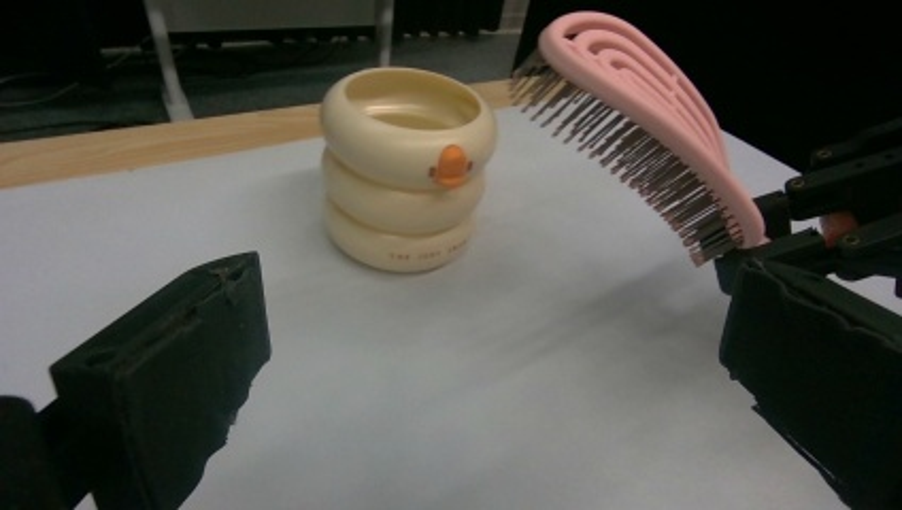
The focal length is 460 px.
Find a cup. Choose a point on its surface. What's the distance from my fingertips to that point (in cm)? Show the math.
Where the fingertips would meet: pixel (490, 286), depth ≈ 11.4 cm
Cup: pixel (407, 173), depth ≈ 24.1 cm
Forward = object depth - fingertip depth = 24.1 - 11.4 = 12.7 cm
Right of the fingertips ≈ -3.2 cm
Down from the fingertips ≈ -5.0 cm
Total distance = √(forward² + right² + down²) = √(12.7² + (-3.2)² + (-5.0)²) = 14.0 cm
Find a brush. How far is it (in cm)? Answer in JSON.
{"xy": [641, 117], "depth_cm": 16.4}
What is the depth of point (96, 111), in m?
1.468
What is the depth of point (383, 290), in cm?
28.4
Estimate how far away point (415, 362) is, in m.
0.251
